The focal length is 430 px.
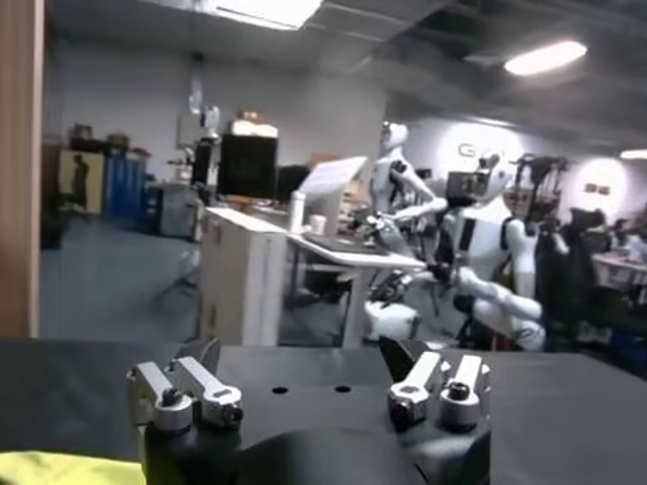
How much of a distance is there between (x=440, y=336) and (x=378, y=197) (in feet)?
3.978

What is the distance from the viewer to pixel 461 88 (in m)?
7.032

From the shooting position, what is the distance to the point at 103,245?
194.30 inches

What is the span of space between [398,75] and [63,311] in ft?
20.288

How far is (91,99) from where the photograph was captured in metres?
6.717

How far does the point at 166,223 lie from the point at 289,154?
2.385 meters

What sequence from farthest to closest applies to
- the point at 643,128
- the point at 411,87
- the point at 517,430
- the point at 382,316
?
the point at 411,87, the point at 643,128, the point at 382,316, the point at 517,430

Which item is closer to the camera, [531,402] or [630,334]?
[531,402]

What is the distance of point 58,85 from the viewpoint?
257.17 inches

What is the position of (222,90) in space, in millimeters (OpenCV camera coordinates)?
(-1720, -2561, 7166)

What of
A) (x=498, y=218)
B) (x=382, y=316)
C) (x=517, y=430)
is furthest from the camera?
(x=382, y=316)

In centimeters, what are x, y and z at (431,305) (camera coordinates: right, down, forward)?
(103.3, 60.5, 429.6)

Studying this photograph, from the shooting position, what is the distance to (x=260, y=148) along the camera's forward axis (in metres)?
2.252

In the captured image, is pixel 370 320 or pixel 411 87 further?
pixel 411 87

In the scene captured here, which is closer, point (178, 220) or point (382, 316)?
point (382, 316)

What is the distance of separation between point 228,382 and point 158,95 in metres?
7.458

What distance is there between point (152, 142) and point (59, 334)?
209.78 inches

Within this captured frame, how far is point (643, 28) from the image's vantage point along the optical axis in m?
5.225

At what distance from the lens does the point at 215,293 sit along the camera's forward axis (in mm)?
1578

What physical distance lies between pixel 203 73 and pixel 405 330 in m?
5.874

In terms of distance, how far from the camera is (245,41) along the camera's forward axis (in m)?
6.880

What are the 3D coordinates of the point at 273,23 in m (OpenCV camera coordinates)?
(-0.756, -3.260, 6.385)

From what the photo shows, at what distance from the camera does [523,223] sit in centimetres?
200.8
